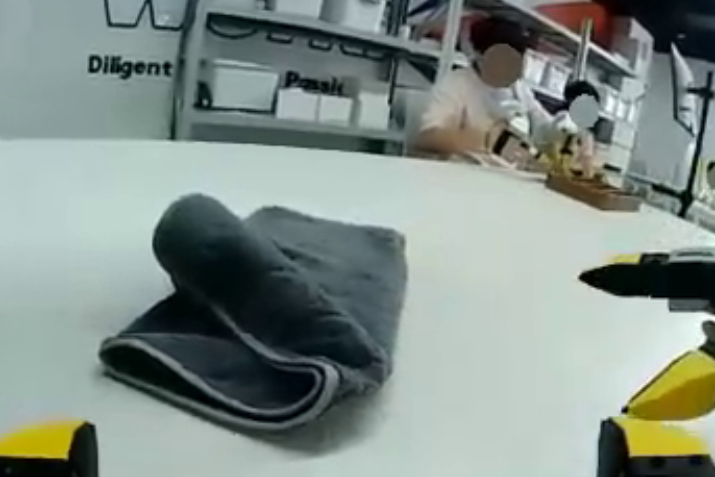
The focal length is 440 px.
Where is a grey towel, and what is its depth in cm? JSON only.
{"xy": [278, 321], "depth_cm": 28.8}
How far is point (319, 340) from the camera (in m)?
0.279
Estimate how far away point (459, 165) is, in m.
1.488
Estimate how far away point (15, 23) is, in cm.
178.2
